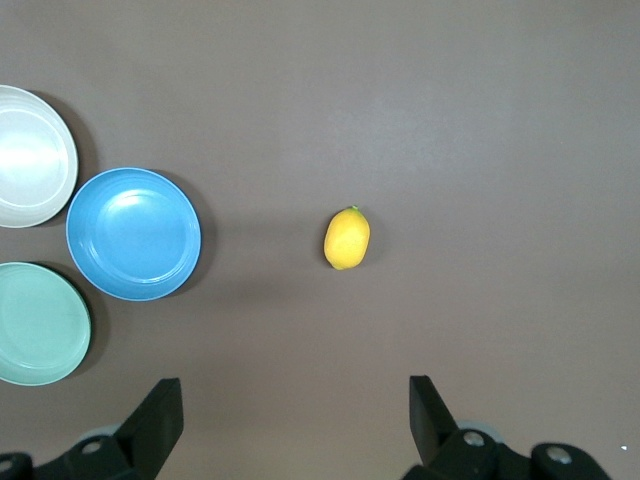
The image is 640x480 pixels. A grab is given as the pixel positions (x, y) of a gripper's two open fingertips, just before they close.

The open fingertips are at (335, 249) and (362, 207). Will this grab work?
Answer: No

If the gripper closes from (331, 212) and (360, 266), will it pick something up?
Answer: Yes

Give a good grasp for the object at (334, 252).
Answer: [[319, 232], [373, 244]]

